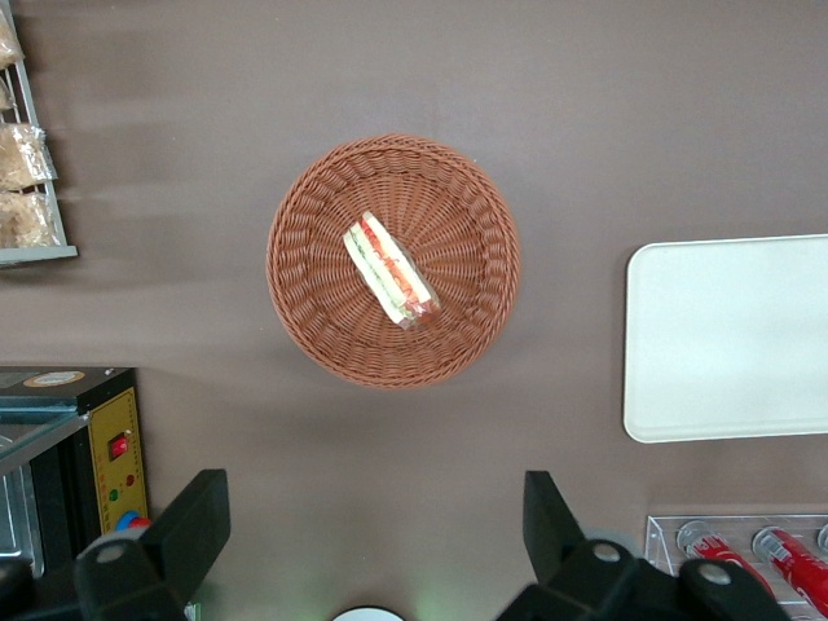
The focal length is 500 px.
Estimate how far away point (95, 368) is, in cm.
64.6
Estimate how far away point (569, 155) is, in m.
0.609
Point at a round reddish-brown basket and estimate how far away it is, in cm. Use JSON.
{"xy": [435, 201], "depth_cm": 60.6}
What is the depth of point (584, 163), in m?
0.611
